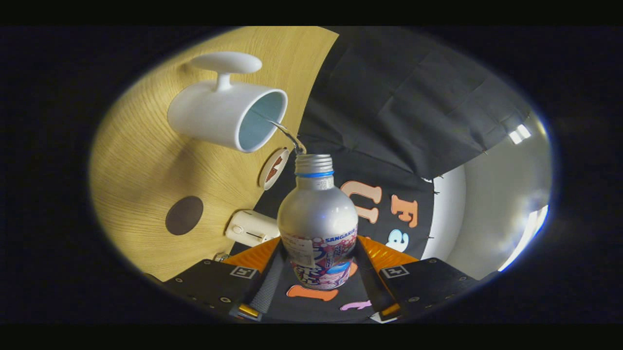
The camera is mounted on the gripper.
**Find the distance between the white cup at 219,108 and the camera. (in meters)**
about 0.090 meters

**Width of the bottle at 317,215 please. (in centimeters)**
about 6.0 centimeters

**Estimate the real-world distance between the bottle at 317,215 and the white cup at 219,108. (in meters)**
about 0.114 meters

